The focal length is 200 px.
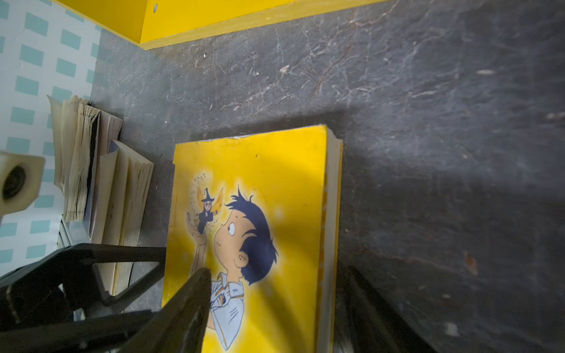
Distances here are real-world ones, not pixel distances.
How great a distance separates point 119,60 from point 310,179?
419 millimetres

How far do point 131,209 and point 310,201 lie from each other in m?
0.23

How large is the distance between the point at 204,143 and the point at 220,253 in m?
0.07

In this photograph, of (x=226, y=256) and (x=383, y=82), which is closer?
(x=383, y=82)

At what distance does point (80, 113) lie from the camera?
321 millimetres

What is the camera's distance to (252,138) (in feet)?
0.37

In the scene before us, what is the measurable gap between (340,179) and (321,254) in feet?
0.12

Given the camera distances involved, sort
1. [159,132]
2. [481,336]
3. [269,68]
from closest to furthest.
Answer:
[481,336], [269,68], [159,132]

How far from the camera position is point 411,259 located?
0.08 metres

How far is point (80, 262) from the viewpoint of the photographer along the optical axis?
155 mm

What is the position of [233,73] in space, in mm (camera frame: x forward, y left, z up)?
(160, 36, 73)

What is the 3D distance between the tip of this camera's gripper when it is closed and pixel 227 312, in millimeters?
45

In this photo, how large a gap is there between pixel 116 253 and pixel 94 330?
0.09 m

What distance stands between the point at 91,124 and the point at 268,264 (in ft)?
1.30

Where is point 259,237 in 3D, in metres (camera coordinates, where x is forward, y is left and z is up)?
(0.104, 0.010, -0.034)

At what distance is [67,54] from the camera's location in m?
0.45

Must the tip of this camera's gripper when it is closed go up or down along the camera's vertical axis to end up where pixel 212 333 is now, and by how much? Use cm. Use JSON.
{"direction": "down", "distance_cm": 4.5}

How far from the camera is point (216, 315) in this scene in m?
0.12

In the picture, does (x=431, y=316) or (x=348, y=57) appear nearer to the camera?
(x=431, y=316)

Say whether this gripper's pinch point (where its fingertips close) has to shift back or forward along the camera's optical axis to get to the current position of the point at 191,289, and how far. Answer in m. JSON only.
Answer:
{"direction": "back", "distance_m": 0.017}

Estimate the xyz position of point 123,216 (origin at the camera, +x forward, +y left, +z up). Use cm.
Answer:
(22.8, 17.8, -5.2)

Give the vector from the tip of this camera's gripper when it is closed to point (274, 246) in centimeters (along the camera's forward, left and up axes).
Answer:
(0.3, 0.1, 1.5)

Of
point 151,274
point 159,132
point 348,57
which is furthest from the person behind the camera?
point 159,132

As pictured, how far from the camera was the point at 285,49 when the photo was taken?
0.13m

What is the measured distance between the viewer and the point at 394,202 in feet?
0.29

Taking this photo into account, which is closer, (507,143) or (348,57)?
(507,143)

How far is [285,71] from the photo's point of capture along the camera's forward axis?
13.0 centimetres
